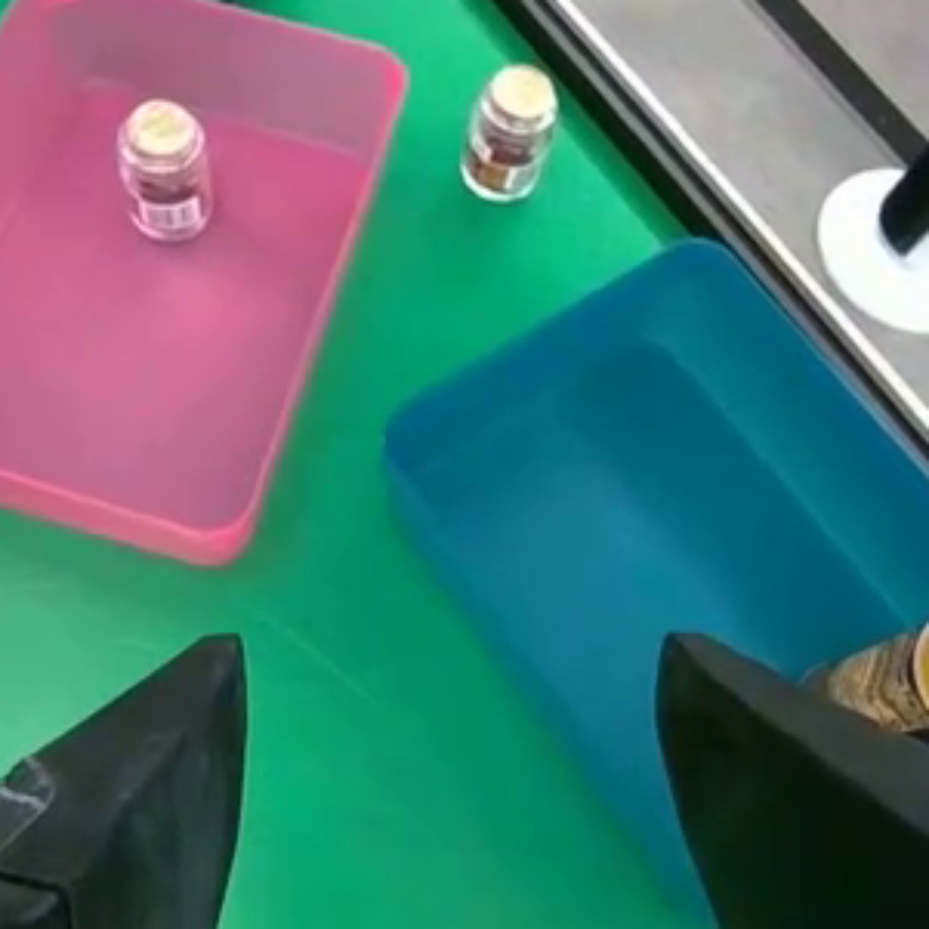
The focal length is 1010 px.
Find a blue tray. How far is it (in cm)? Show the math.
Location: (695, 554)
Edge pixels: (526, 677), (876, 408)
Apparent span = √((876 - 526)² + (677 - 408)²) = 441 px
Actual span ≈ 18.8 cm
Distance = focal length · actual span / apparent span = 1010 · 18.8 / 441 = 43.1 cm
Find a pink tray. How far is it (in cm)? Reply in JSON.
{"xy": [94, 384], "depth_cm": 46.8}
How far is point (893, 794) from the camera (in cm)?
7.2
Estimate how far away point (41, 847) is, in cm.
6.2
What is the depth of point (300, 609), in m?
0.44
